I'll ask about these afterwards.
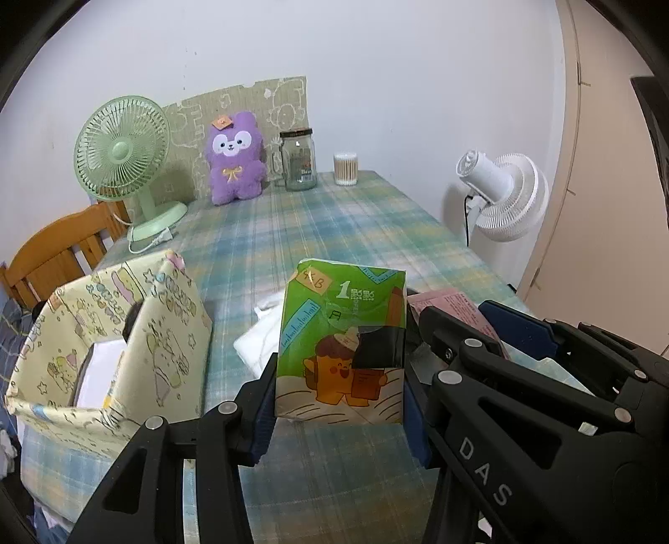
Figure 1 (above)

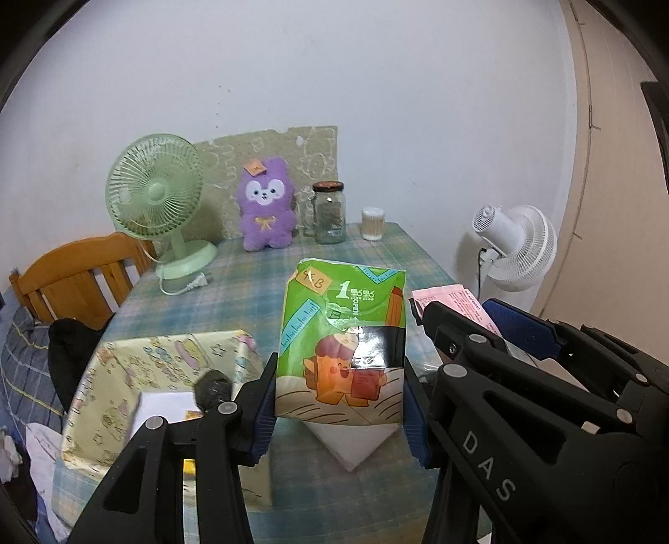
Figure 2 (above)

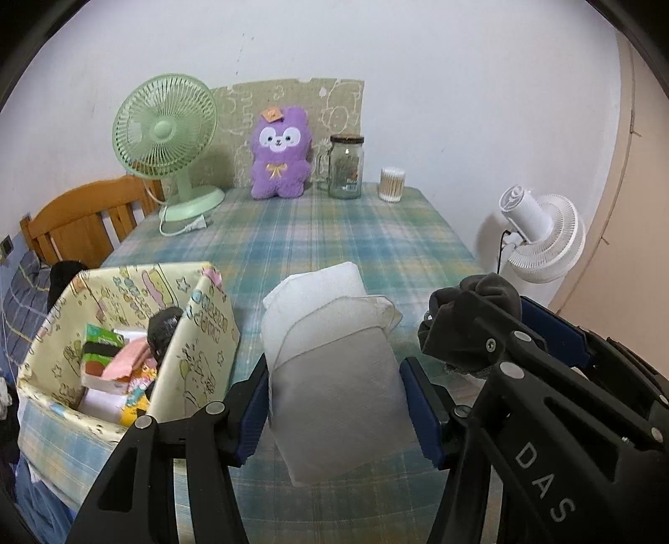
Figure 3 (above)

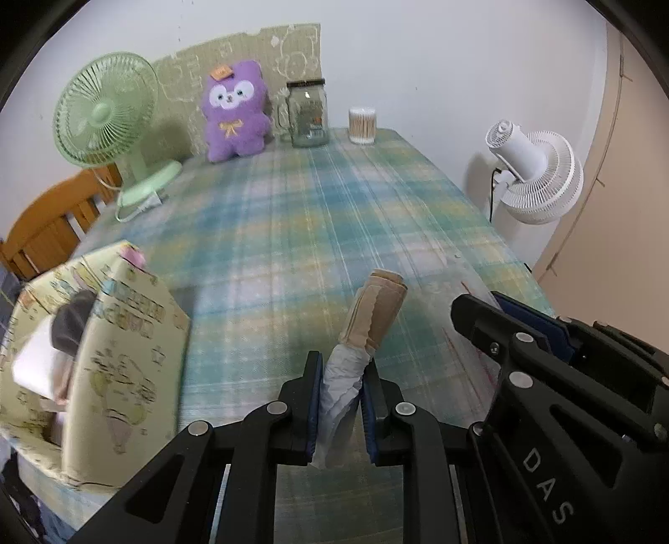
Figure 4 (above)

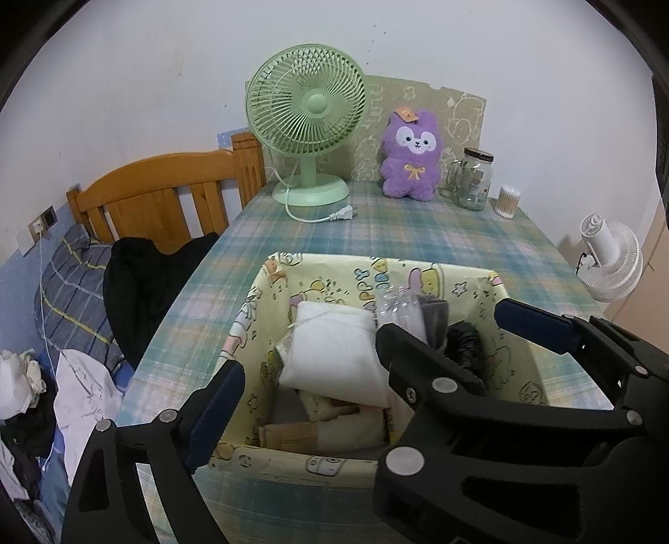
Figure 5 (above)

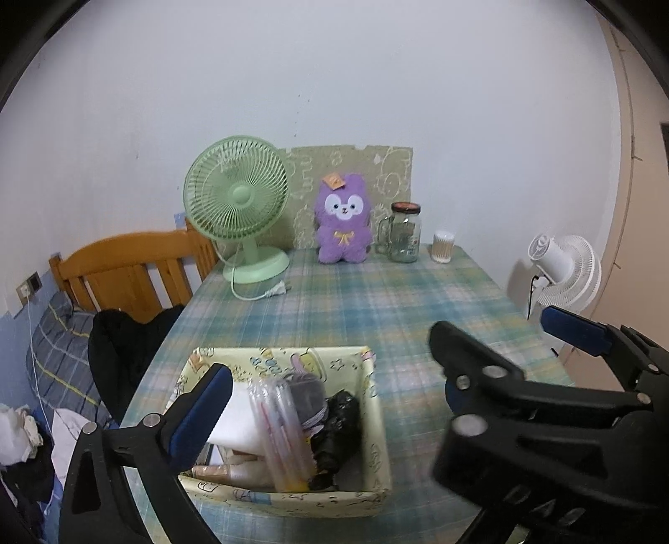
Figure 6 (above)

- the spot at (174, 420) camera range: 2.6 in.
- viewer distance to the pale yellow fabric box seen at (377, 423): 7.3 in.
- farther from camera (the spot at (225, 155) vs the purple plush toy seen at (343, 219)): The purple plush toy seen at (343, 219).
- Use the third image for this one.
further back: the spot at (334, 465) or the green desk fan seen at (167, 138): The green desk fan seen at (167, 138).
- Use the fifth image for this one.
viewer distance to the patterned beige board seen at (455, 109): 18.2 in.
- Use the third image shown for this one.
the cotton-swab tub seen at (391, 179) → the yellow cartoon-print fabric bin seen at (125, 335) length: 22.0 in.
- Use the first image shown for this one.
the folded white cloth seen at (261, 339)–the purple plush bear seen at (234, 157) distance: 18.1 in.
